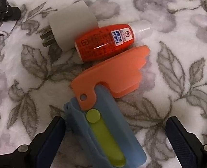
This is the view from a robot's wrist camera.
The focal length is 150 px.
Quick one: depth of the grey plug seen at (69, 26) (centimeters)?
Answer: 12.4 centimeters or so.
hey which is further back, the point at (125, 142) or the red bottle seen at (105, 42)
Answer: My answer is the red bottle seen at (105, 42).
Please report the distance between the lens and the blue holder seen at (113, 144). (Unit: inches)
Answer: The depth is 3.8 inches.
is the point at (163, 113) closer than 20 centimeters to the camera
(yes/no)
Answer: Yes
